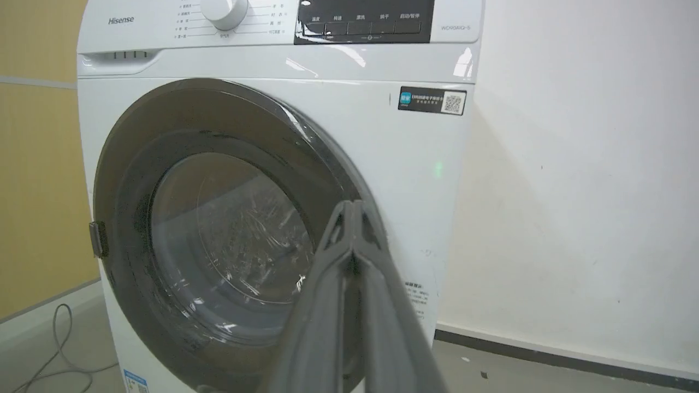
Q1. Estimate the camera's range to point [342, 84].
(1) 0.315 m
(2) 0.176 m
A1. 1

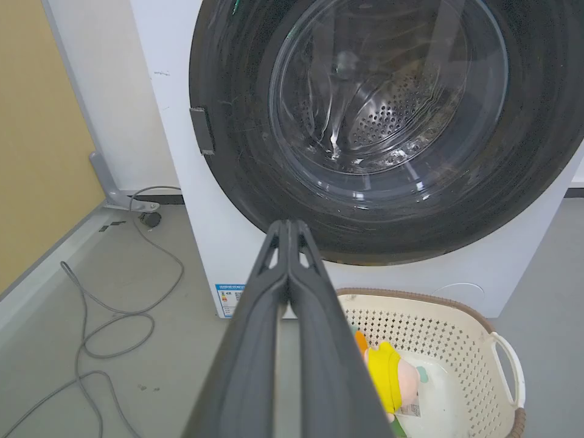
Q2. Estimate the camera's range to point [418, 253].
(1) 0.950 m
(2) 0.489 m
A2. 2

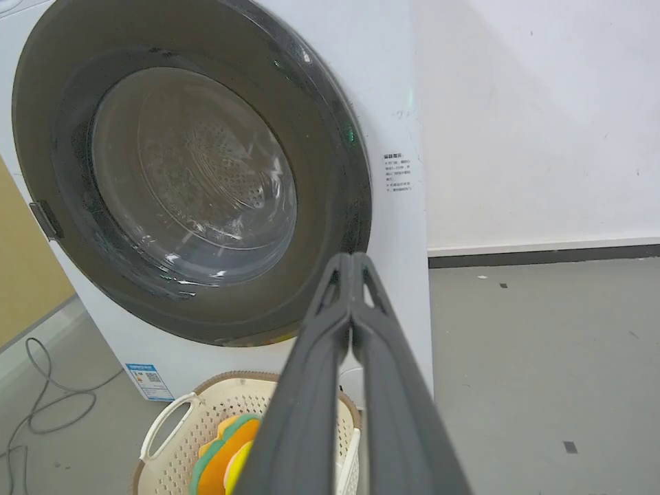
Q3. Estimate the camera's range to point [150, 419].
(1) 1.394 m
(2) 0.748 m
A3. 2

